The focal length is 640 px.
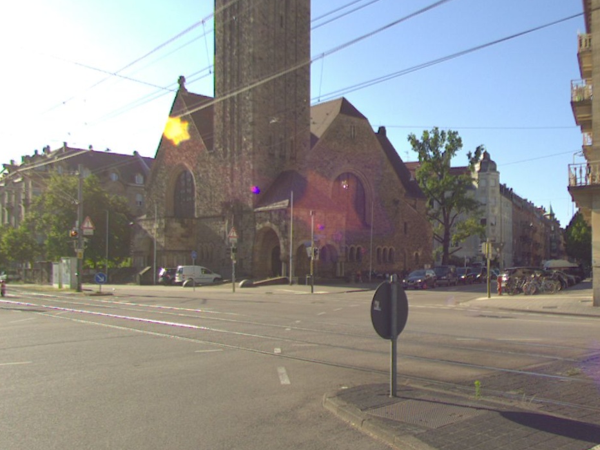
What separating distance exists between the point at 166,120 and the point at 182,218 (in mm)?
12740

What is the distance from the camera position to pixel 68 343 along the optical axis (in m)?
13.4

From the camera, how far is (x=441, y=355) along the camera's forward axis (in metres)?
10.8

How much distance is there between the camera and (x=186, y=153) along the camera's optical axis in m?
72.1

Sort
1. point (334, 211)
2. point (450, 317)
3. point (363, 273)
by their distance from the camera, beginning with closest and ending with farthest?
point (450, 317) → point (334, 211) → point (363, 273)

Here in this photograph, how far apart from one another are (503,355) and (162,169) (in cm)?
6870

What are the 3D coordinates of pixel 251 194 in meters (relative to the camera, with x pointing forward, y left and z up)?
(62.34, 4.41, 2.79)

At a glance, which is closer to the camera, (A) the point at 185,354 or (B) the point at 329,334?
(A) the point at 185,354

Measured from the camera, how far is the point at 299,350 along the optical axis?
1188cm

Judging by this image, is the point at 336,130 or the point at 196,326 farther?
the point at 336,130

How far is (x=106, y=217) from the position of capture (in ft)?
260

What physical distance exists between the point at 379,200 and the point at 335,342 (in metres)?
63.0

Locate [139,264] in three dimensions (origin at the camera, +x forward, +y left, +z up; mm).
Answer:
(72007, 16992, -4207)

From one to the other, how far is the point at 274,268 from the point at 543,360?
54947 mm

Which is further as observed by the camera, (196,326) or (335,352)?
(196,326)

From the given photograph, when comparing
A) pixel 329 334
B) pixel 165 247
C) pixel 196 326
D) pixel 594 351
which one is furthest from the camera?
pixel 165 247

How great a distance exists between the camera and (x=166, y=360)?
11.0 meters

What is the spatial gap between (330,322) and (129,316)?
263 inches

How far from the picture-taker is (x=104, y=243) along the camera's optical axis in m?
73.9

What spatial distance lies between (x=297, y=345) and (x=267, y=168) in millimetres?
51521

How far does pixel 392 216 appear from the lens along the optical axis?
76.6 meters

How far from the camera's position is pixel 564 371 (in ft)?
29.6

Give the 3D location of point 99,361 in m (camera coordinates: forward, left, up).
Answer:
(10.89, 3.21, -2.18)
